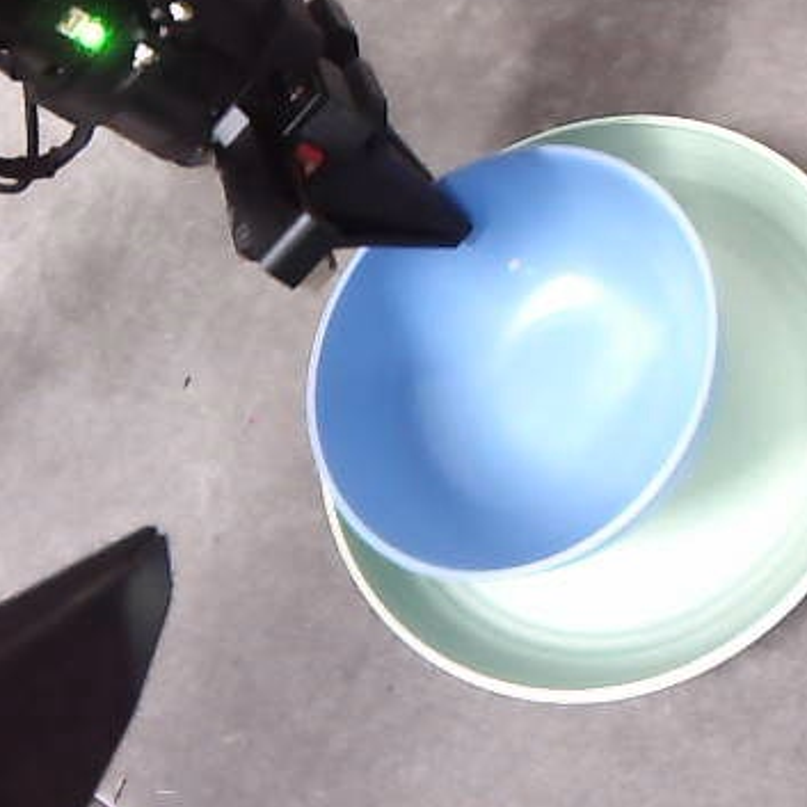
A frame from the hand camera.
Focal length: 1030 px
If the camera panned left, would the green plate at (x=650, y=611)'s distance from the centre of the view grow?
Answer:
yes
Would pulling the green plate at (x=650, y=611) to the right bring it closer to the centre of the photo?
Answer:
no
